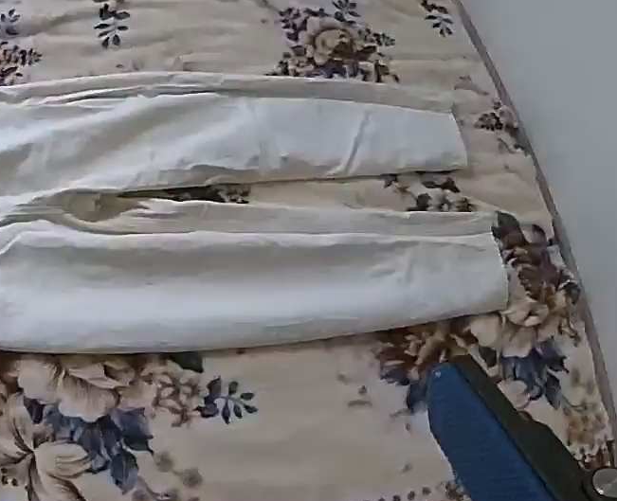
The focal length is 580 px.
Relative to the camera, pixel (117, 316) sits at a depth of 0.662 m.
The z-distance from the camera to pixel (313, 19) is 0.914 m.
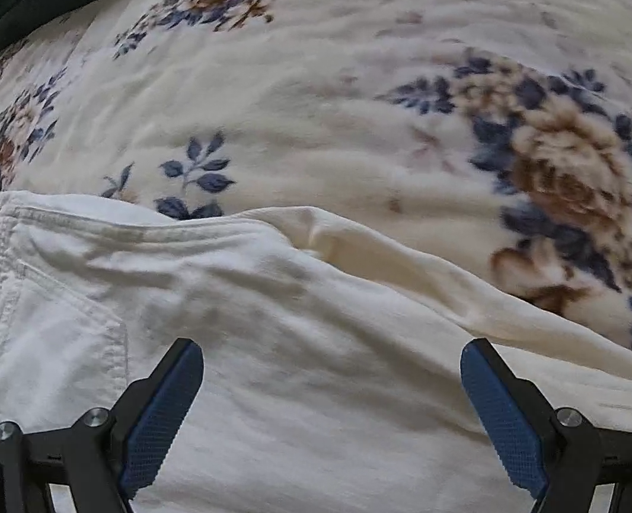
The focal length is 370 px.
Relative to the camera, pixel (254, 269) sits at a depth of 0.204 m.
The z-distance from the camera to pixel (309, 375) is 0.190 m.
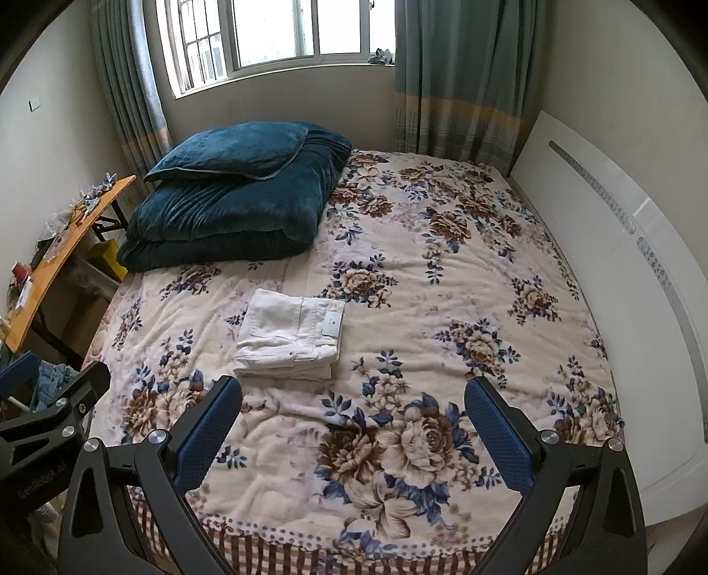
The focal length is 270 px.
Relative to the camera, pixel (366, 346) sits at a depth of 0.675 m.
The z-distance from the camera to pixel (536, 182) is 1.101 m.
